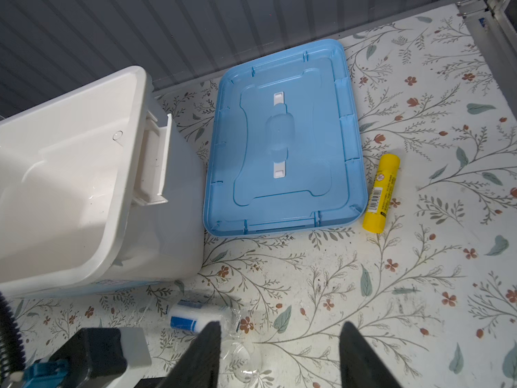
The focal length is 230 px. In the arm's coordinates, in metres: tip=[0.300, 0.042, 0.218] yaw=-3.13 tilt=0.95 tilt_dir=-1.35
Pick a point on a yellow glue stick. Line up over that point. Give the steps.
Yellow glue stick: at (389, 161)
Where the gripper would land: (326, 325)
Offset right in the image ≈ 0.100 m
Offset up in the image ≈ 0.177 m
Image right, in the arm's axes = (cos(yaw), sin(yaw)) = (cos(-3.13), sin(-3.13)) = (-1.000, -0.012)
Image up, in the arm's axes = (-sin(yaw), cos(yaw)) = (0.012, -1.000)
Move = offset right × image right + offset up × image up = 0.100 × (-1.000, -0.012) + 0.177 × (0.012, -1.000) = (-0.098, -0.178) m
New position = tip + move = (0.300, 0.042) + (-0.098, -0.178) = (0.202, -0.136) m
Length of the move = √((-0.098)² + (-0.178)²) = 0.203 m
Lined up already (within 0.02 m)? 0.203 ≥ 0.02, so no
